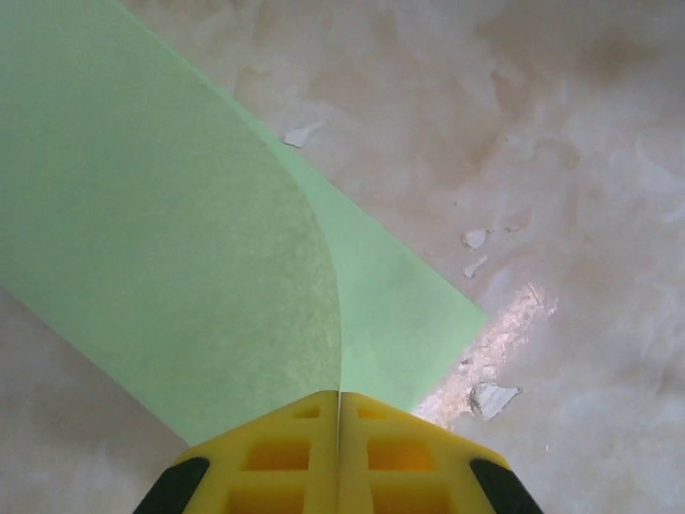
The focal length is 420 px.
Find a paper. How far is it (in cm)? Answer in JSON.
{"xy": [174, 240], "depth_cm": 14.1}
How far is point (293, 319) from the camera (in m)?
0.142
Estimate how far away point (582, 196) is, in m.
0.152
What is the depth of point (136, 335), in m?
0.141
